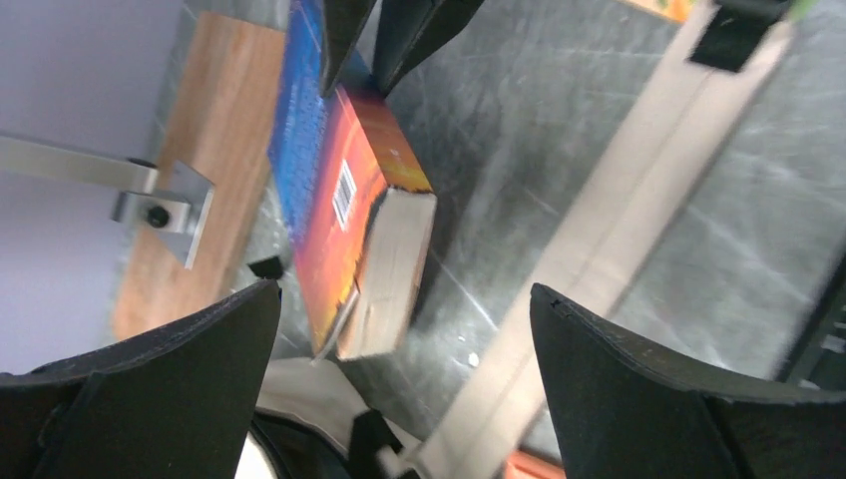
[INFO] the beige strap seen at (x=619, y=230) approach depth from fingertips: 7.3 centimetres
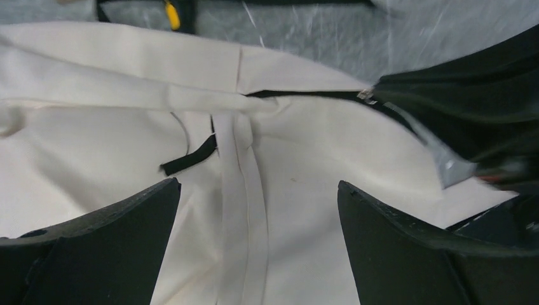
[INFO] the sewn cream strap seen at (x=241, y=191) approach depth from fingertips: 2.1 centimetres
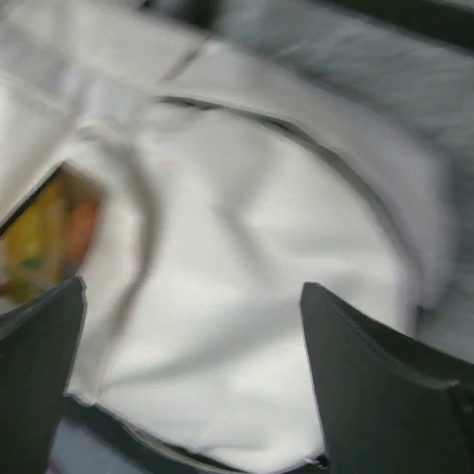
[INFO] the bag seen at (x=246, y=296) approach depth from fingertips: 5.4 centimetres
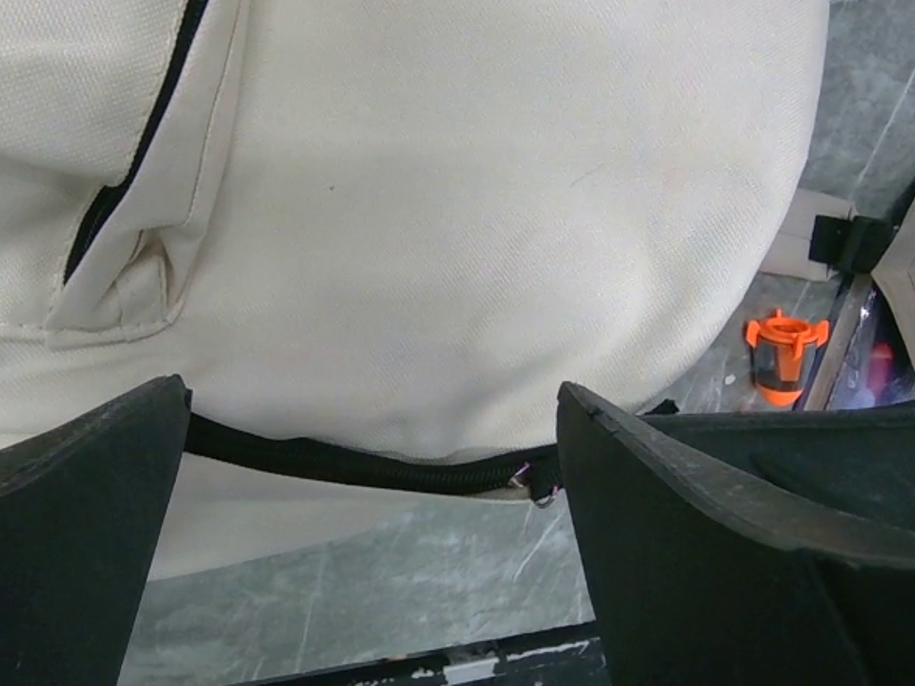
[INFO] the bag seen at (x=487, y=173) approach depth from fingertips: 6.3 centimetres
